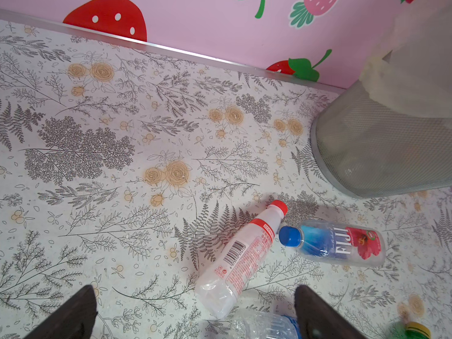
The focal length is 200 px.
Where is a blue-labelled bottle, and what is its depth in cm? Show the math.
Position in the image: (332, 243)
Opposite edges: (279, 234), (385, 251)
Apparent size = sqrt((385 - 279)^2 + (251 - 234)^2) = 107 px
Actual size: about 17.6 cm
Depth = focal length * actual size / apparent size = 200 * 17.6 / 107 = 32.9 cm
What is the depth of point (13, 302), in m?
0.253
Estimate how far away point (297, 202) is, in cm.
39.5
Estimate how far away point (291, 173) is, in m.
0.410
